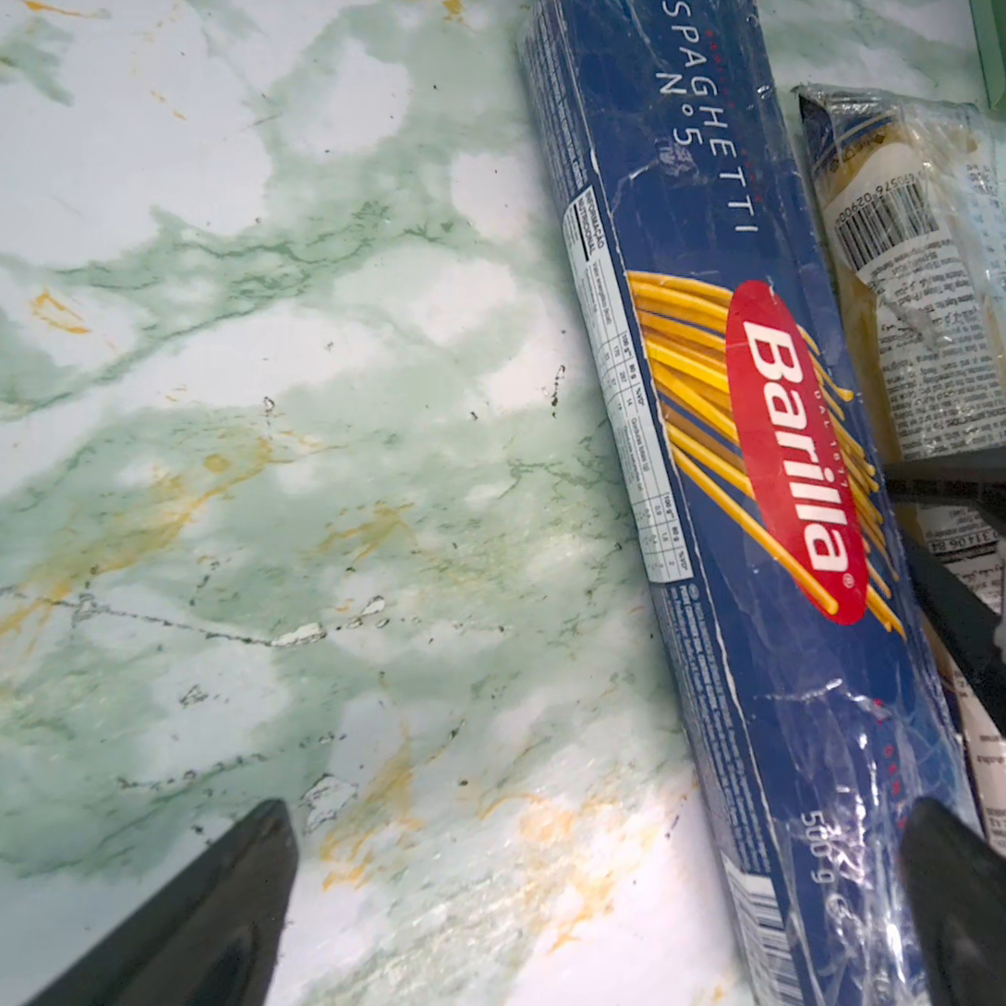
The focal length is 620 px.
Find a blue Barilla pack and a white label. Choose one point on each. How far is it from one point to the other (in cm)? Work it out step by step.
Blue Barilla pack: at (793, 627), depth ≈ 15.3 cm
White label: at (584, 231), depth ≈ 16.8 cm
Gap in the image plane ≈ 11.0 cm
Depth gap = 16.8 - 15.3 = 1.5 cm
Total distance = √(gap in the image plane² + depth gap²) = √(11.0² + 1.5²) = 11.1 cm
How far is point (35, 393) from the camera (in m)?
0.137
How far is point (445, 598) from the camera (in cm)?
16.3
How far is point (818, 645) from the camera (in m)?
0.153
